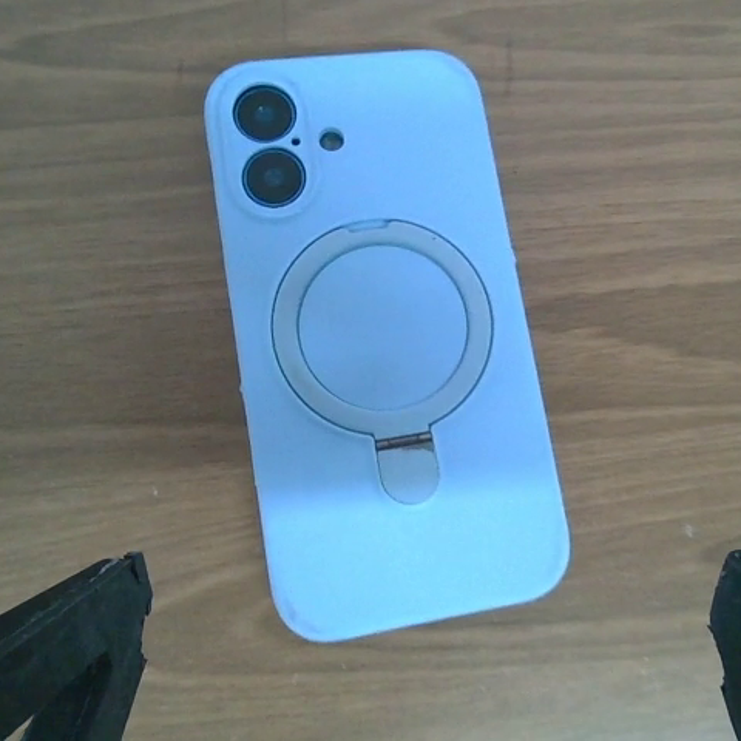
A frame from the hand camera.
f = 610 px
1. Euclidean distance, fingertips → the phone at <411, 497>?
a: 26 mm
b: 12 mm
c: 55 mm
c
